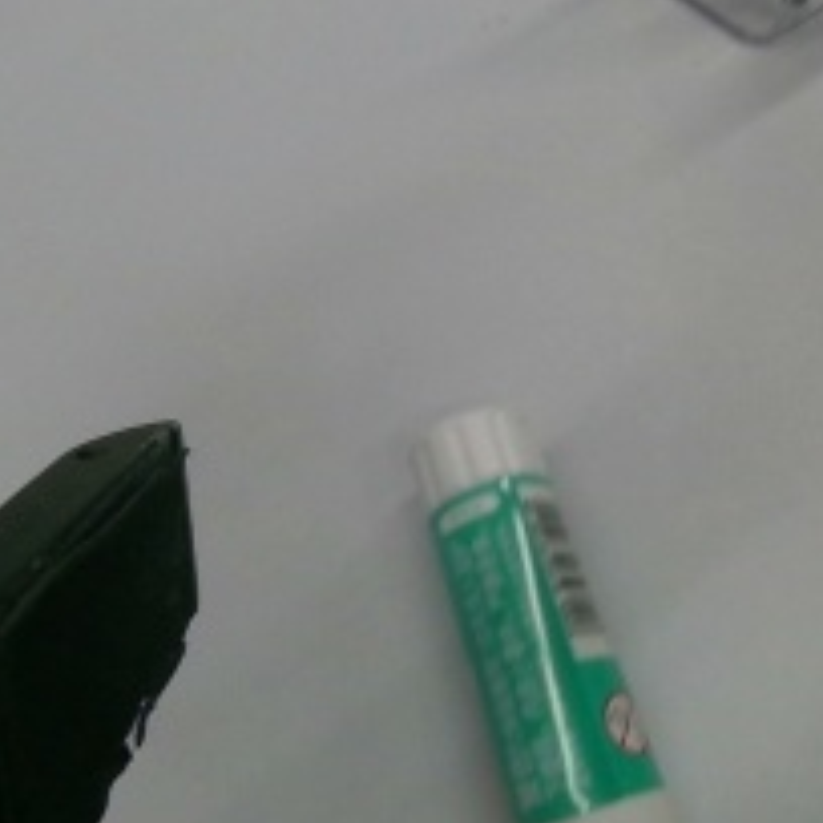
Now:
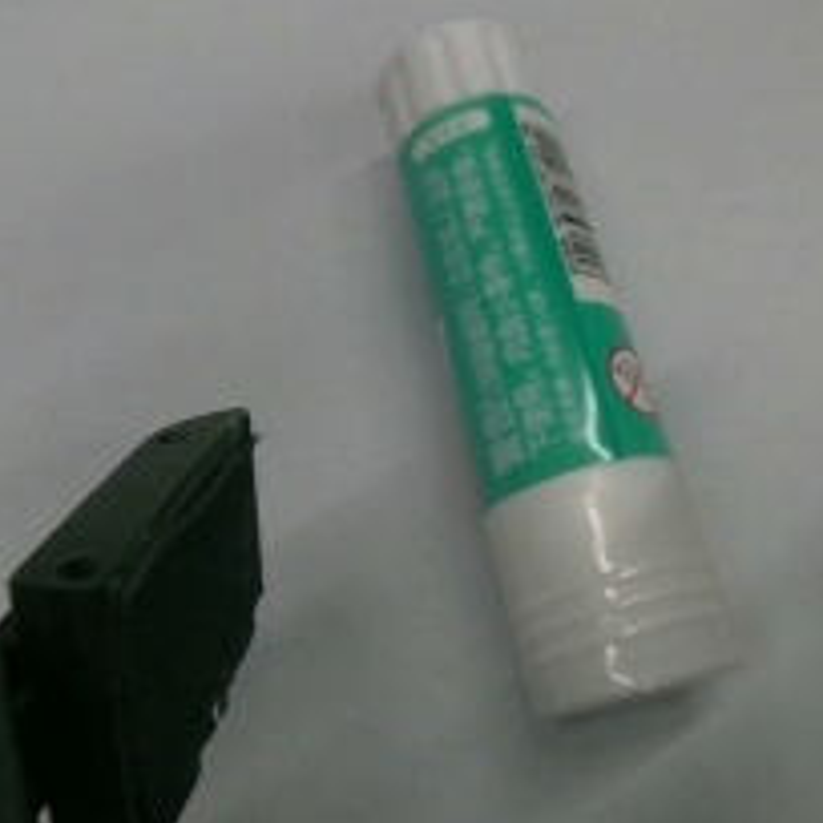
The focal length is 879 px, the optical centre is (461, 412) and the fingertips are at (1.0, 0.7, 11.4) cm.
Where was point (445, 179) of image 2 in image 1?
[467, 555]
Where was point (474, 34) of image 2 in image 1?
[482, 420]
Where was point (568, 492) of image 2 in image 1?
out of view
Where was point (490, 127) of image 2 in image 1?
[499, 508]
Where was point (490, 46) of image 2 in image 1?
[495, 429]
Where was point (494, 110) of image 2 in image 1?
[502, 491]
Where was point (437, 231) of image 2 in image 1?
[464, 599]
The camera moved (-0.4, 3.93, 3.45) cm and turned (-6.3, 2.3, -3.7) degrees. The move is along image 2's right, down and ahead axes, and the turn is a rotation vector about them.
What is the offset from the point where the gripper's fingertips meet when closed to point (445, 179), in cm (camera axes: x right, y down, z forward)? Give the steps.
Match in image 1: (467, 555)
Lens distortion: small
With the camera's turn undone = (467, 555) rotated by (6.3, -2.3, 3.7) degrees = (426, 456)
Parallax in y = 456 - 179 = 277 px
Pixels from centre = 456 - 412 = 44 px
Depth = (focal length × move down - pixels from centre × move ahead) / parallax = (879 × 3.93 - 44 × 3.45) / 277 = (3454.47 - 151.8) / 277 = 3302.67 / 277 = 11.9 cm
Right of the camera = (x - centre x) × depth / focal length = (445 - 461) × 11.9 / 879 = -0.2 cm
Down from the camera = (y - centre y) × depth / focal length = (179 - 412) × 11.9 / 879 = -3.2 cm
From the fingertips = (right, down, depth) - fingertips = (-0.2, -3.2, 11.9) - (1.0, 0.7, 11.4) = (-1.2, -3.9, 0.5) cm
Would the fingertips close on that exact spot? no
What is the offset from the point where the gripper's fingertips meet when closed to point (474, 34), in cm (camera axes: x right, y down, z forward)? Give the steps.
Match in image 1: (482, 420)
Lens distortion: small
With the camera's turn undone = (482, 420) rotated by (6.3, -2.3, 3.7) degrees = (449, 323)
Parallax in y = 323 - 34 = 289 px
Pixels from centre = 323 - 412 = -89 px
Depth = (focal length × move down - pixels from centre × move ahead) / parallax = (879 × 3.93 - (-89) × 3.45) / 289 = (3454.47 - (-307.05)) / 289 = 3761.52 / 289 = 13.0 cm
Right of the camera = (x - centre x) × depth / focal length = (474 - 461) × 13.0 / 879 = 0.2 cm
Down from the camera = (y - centre y) × depth / focal length = (34 - 412) × 13.0 / 879 = -5.6 cm
From the fingertips = (right, down, depth) - fingertips = (0.2, -5.6, 13.0) - (1.0, 0.7, 11.4) = (-0.8, -6.3, 1.6) cm
Would the fingertips close on that exact spot? no
